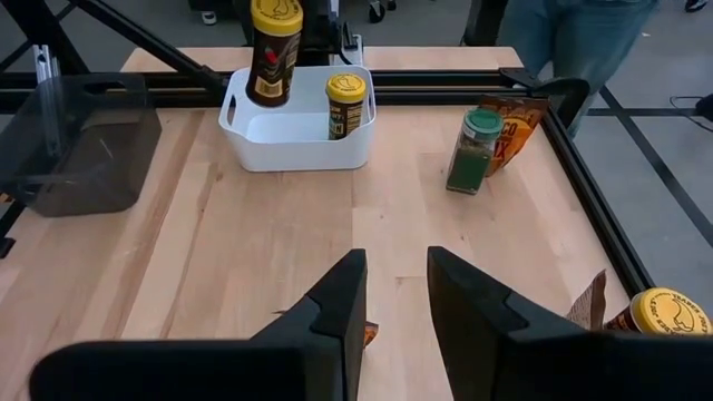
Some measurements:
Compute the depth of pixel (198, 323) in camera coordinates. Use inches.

Roughly 14.5 inches.

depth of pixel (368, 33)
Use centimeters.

Its depth is about 242.7 centimeters.

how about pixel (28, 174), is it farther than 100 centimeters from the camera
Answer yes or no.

no

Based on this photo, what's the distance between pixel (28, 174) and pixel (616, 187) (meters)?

1.966 meters

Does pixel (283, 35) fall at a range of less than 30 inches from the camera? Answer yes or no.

yes

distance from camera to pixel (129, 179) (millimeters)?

About 446 millimeters from the camera.

